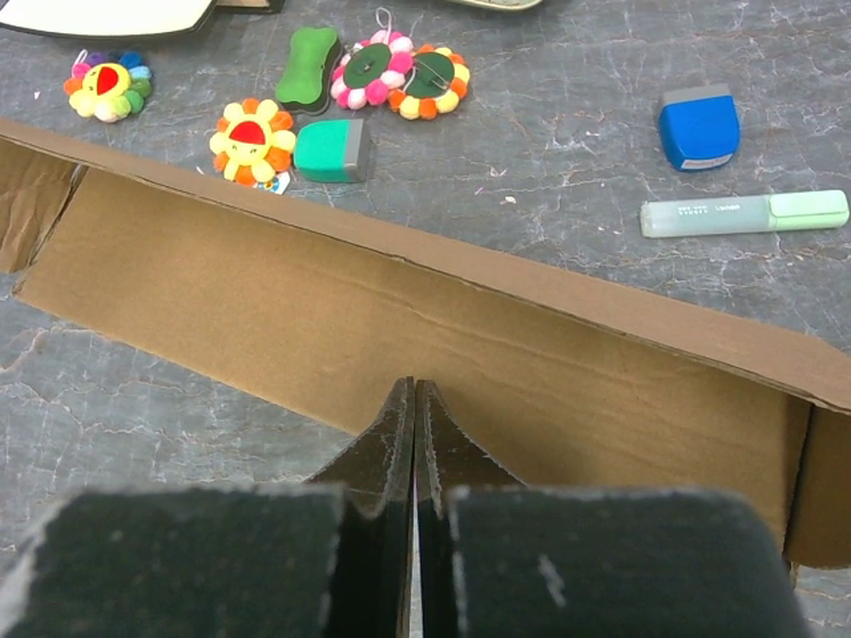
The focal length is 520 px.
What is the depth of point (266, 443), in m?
0.342
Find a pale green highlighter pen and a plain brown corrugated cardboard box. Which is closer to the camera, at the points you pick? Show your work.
Pale green highlighter pen: at (822, 209), depth ≈ 30.7 cm
Plain brown corrugated cardboard box: at (592, 382), depth ≈ 14.2 cm
Comparison: 14.2 < 30.7
Answer: plain brown corrugated cardboard box
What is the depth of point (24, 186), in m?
0.185
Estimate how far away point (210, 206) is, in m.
0.185
